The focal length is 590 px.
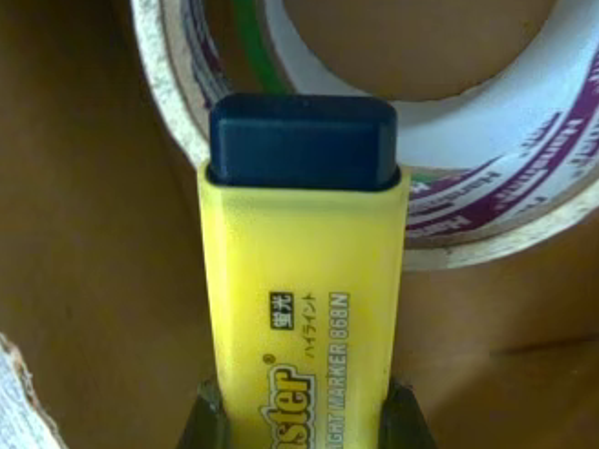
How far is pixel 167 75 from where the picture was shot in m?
0.09

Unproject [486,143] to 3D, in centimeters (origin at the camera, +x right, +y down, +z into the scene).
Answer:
(4.2, -1.8, 13.2)

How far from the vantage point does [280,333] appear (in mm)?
76

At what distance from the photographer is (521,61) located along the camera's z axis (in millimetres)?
159

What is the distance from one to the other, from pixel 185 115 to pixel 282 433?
52 mm

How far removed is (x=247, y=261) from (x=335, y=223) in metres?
0.01

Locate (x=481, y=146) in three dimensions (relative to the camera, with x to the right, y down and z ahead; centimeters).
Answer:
(4.1, -1.8, 13.2)

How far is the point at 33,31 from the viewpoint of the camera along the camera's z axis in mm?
120

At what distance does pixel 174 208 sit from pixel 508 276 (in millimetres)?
113

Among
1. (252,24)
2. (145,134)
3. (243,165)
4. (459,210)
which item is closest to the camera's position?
(243,165)

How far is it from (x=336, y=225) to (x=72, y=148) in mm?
82

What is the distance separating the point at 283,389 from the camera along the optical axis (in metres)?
0.08

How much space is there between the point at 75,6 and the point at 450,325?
6.11 inches

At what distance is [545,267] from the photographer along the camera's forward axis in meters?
0.20

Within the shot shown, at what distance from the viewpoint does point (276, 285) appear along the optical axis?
73 millimetres

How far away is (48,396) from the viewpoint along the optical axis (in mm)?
102

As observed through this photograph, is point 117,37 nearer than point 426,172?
No

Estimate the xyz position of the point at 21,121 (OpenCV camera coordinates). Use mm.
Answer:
(-52, -19, 111)

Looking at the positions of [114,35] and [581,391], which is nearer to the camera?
[114,35]

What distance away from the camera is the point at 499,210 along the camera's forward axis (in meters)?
0.11

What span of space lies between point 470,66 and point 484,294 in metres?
0.08

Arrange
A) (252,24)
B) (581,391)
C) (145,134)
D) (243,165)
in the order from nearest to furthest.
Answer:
(243,165) < (252,24) < (145,134) < (581,391)

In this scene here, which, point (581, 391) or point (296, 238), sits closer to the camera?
point (296, 238)
